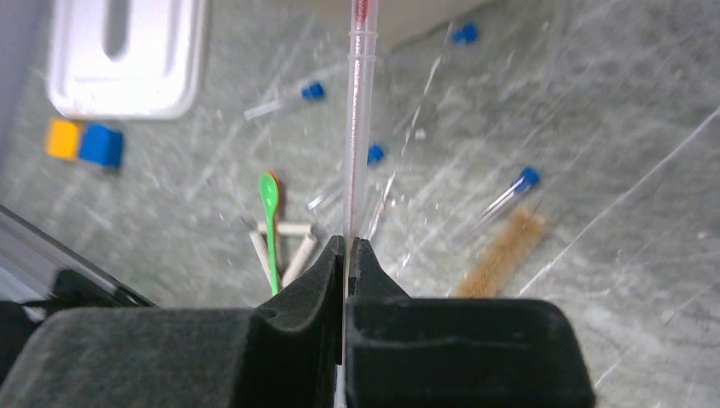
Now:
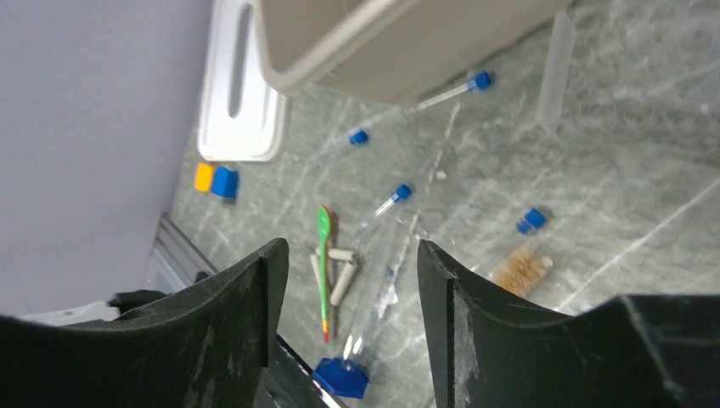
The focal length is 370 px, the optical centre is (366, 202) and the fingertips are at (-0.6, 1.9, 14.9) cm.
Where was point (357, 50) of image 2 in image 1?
out of view
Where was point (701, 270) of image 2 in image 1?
[677, 217]
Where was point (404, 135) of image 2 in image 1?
[372, 90]
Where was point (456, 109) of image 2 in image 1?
[435, 64]
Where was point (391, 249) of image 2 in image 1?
[360, 219]
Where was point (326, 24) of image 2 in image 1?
out of view
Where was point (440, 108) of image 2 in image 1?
[416, 62]
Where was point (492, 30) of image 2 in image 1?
out of view
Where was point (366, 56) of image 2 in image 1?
out of view
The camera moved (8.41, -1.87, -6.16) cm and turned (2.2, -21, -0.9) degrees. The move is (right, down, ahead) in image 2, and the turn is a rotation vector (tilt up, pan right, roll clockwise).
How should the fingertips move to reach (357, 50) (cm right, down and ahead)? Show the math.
In image 1: out of view, so can't triangulate
Depth ≈ 22.9 cm
Right of the camera = (x - centre x) * depth / focal length = (357 - 366) * 22.9 / 370 = -0.6 cm
Down from the camera = (y - centre y) * depth / focal length = (50 - 202) * 22.9 / 370 = -9.4 cm
Offset = (right, down, depth) - fingertips = (-0.6, -9.4, 22.9) - (-0.6, 1.9, 14.9) = (0.0, -11.3, 8.0) cm
Between the fingers? no
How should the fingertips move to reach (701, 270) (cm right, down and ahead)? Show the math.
In image 1: (677, 217)
Lens distortion: small
With the camera's turn undone = (677, 217) rotated by (-2.2, 21, 0.9) degrees = (1036, 254)
Parallax in x = 1036 - 701 = 335 px
Pixels from centre = 1036 - 366 = 670 px
Depth = (focal length * move right - pixels from centre * move ahead) / parallax = (370 * 8.41 - 670 * (-6.16)) / 335 = (3111.7 - (-4127.2)) / 335 = 7238.9 / 335 = 21.6 cm
Right of the camera ≈ 19.9 cm
Down from the camera ≈ 4.1 cm
Offset = (right, down, depth) - fingertips = (19.9, 4.1, 21.6) - (-0.6, 1.9, 14.9) = (20.5, 2.2, 6.7) cm
Between the fingers? no
